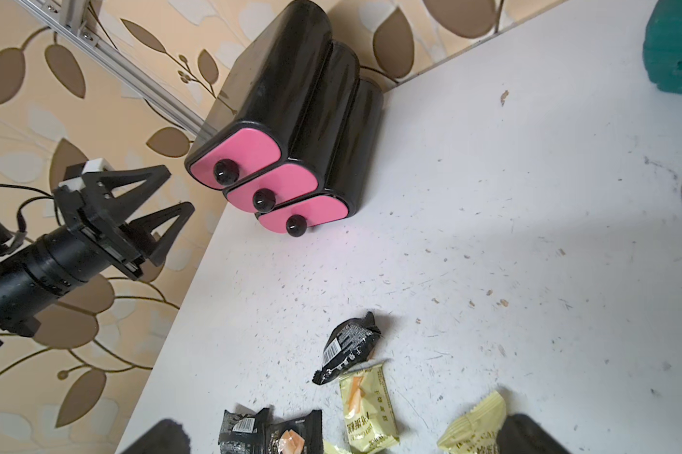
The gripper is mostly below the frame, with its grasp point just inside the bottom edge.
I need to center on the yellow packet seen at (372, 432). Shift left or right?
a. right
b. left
a. right
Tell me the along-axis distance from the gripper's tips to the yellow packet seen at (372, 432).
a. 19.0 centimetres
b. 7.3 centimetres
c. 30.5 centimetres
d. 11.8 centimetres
d. 11.8 centimetres
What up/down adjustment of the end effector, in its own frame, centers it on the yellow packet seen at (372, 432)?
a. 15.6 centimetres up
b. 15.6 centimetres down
b. 15.6 centimetres down
